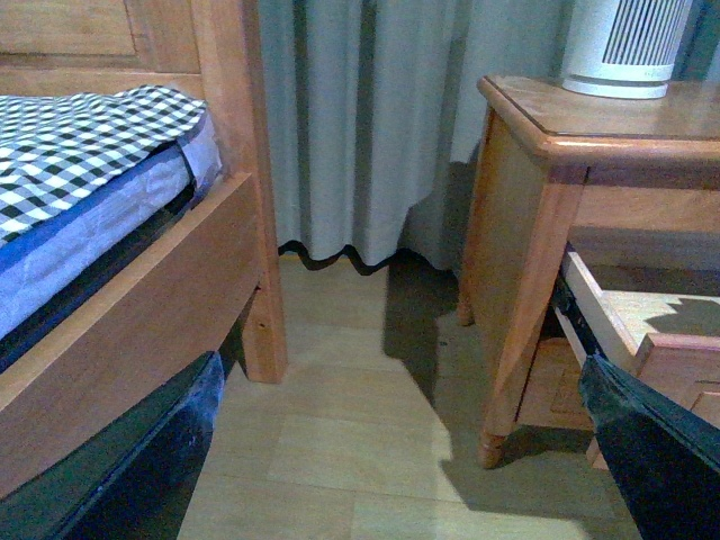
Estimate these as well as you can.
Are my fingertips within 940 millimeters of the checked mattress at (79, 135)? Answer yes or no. Yes
